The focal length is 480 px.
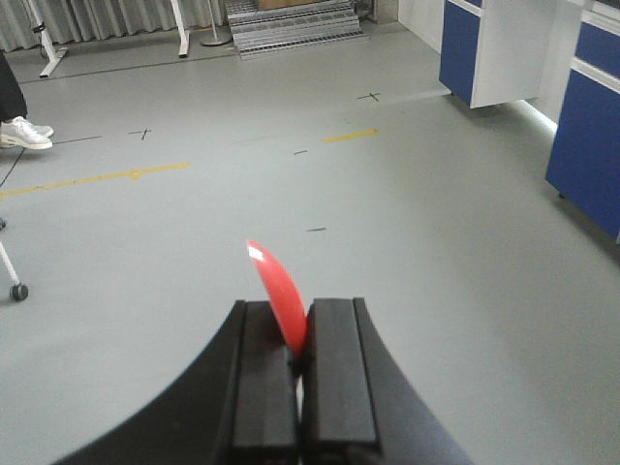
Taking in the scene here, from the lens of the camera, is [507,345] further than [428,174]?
No

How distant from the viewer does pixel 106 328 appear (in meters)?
1.492

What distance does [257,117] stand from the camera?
264.0 cm

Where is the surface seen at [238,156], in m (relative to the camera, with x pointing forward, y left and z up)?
(2.306, 0.291, 0.261)

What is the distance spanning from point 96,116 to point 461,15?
6.852 ft

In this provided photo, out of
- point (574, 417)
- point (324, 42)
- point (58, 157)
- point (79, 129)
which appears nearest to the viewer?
point (574, 417)

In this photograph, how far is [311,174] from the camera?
83.07 inches

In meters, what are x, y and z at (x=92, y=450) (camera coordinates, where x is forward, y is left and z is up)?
(0.070, 0.030, -0.035)

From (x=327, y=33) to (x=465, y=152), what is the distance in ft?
6.295

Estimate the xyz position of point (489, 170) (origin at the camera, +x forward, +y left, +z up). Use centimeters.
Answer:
(200.3, -79.5, 16.9)

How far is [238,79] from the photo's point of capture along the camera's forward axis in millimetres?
3134

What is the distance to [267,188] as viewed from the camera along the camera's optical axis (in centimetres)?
205.3

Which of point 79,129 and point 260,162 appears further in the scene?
point 79,129

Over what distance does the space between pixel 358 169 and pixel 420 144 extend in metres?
0.347

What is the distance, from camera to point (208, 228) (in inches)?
73.34

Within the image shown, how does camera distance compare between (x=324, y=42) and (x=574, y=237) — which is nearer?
(x=574, y=237)

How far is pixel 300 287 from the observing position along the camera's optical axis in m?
1.549

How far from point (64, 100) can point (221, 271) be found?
215.1 cm

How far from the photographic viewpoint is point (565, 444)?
42.24 inches

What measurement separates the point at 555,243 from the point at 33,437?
1.643 meters

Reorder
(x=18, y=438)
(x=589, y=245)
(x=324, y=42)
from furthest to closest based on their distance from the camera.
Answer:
(x=324, y=42) > (x=589, y=245) > (x=18, y=438)

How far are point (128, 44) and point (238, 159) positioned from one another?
239.1 centimetres

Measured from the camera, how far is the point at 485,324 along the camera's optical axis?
136.6 centimetres
